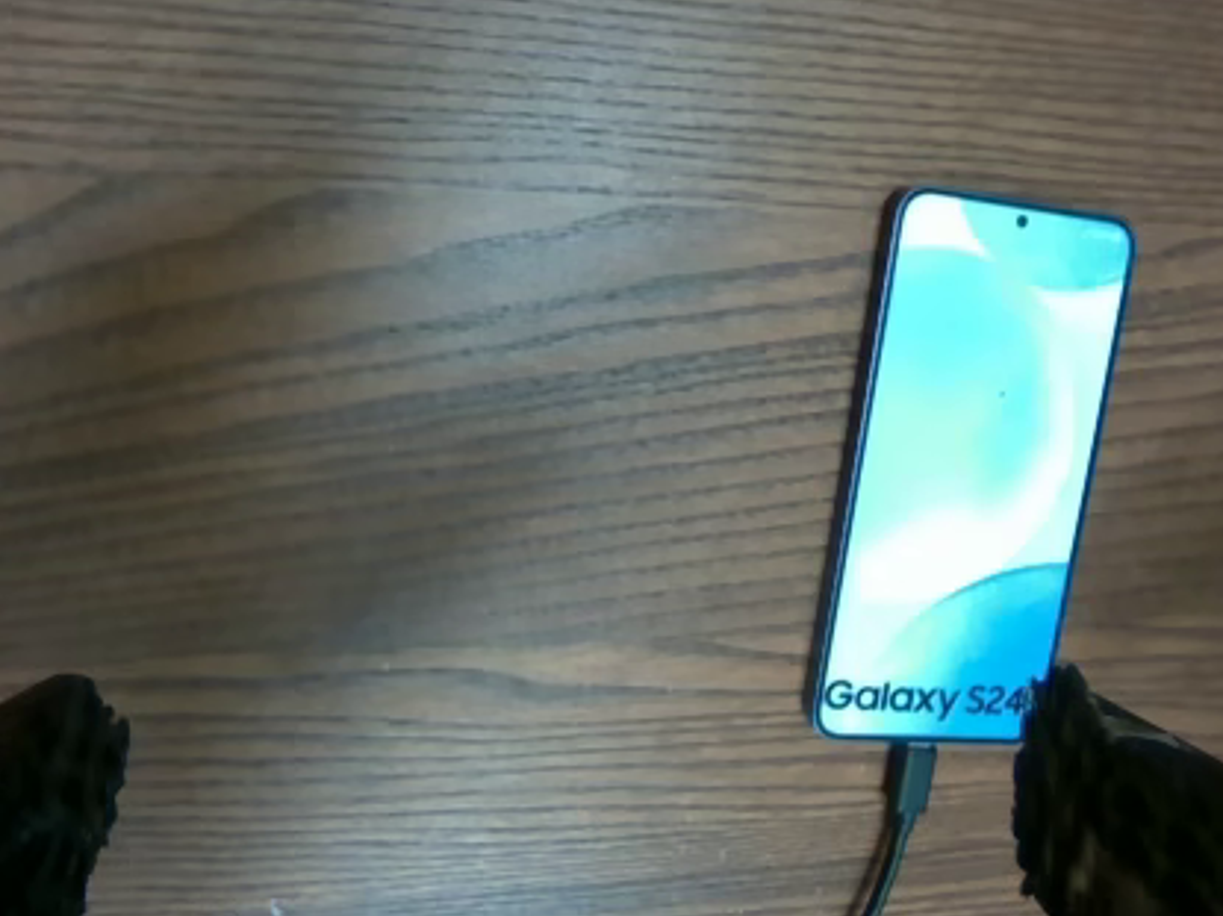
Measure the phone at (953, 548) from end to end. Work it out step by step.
Actual size ≈ 15.6 cm
Edge pixels: (919, 739), (1016, 205)
Size in pixels = √((1016 − 919)² + (739 − 205)²) = 543 px
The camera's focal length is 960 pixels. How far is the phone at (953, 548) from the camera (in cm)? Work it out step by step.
Distance from the camera = focal length × actual size ÷ size in pixels = 960 × 15.6 ÷ 543 = 27.6 cm
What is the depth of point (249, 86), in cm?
22.8
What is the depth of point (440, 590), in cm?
25.4
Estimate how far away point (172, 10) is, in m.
0.222
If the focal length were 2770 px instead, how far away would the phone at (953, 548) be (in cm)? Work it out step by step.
Distance from the camera = focal length × actual size ÷ size in pixels = 2770 × 15.6 ÷ 543 = 79.6 cm
